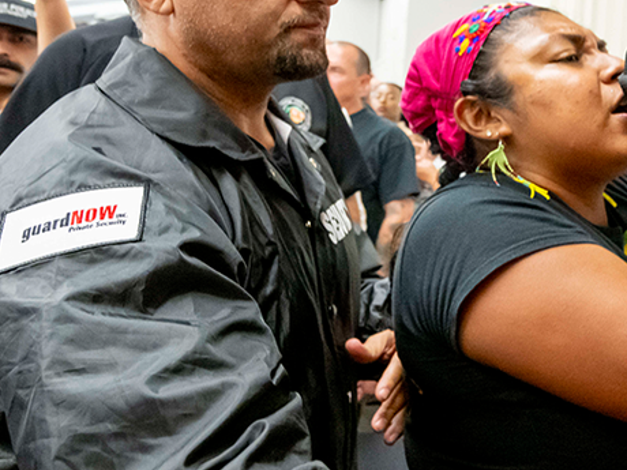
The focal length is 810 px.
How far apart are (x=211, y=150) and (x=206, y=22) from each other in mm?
201

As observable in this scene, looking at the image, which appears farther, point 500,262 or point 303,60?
point 303,60

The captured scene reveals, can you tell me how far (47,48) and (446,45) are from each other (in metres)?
0.88

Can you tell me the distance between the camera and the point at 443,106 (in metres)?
1.41

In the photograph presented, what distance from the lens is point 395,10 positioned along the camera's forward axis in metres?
6.97

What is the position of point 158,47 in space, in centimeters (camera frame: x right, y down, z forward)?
(-21, -27, 120)

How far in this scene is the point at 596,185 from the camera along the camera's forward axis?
4.00 feet

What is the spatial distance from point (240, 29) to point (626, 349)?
2.14 feet

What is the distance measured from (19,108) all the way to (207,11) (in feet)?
2.51

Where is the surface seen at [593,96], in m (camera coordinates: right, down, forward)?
(0.42, -0.21, 1.17)

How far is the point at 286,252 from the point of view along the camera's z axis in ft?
3.58

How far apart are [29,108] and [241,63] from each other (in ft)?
2.51

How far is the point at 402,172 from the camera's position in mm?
3459

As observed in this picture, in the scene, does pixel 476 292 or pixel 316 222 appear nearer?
pixel 476 292

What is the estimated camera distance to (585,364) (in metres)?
0.89

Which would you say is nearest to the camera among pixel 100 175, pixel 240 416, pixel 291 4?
pixel 240 416

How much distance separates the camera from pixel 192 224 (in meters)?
0.88

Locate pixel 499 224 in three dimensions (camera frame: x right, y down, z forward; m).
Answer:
(0.23, -0.01, 0.98)

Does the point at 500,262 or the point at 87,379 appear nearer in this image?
the point at 87,379

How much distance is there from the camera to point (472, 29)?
4.40 feet

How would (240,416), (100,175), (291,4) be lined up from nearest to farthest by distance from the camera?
(240,416), (100,175), (291,4)

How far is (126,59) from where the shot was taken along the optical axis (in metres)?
1.10

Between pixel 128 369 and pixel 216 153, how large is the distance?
35 centimetres
